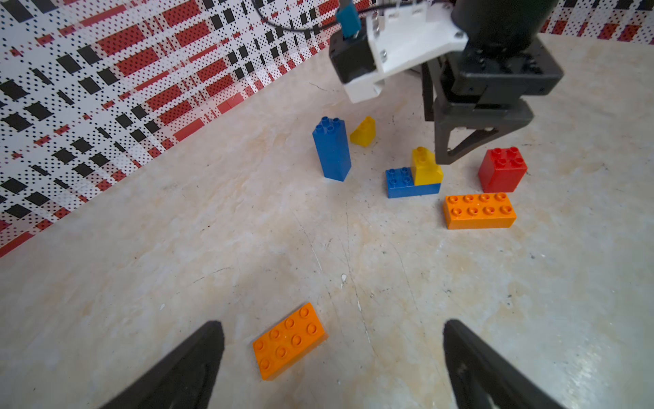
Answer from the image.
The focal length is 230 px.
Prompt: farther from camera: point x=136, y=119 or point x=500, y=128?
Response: point x=136, y=119

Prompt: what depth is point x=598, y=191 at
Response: 25.5 centimeters

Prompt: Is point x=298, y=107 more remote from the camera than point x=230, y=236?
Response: yep

